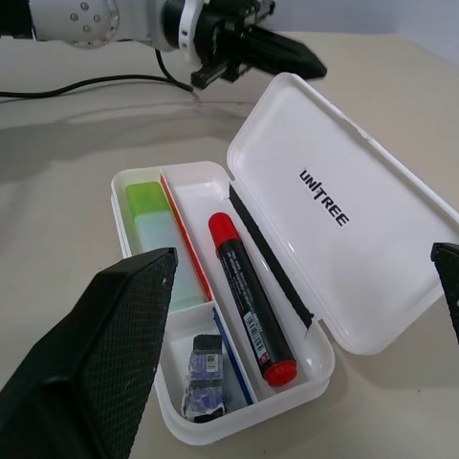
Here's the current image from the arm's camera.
(1) How wide is the red marker near (248, 298) where the fingers would close on it?
Solution: around 1.8 centimetres
(2) Which is at less depth: the green marker near (152, 229) or the red marker near (248, 298)?
Solution: the red marker
(3) For this image, determine the depth of the thin black pen.
Solution: around 24.6 centimetres
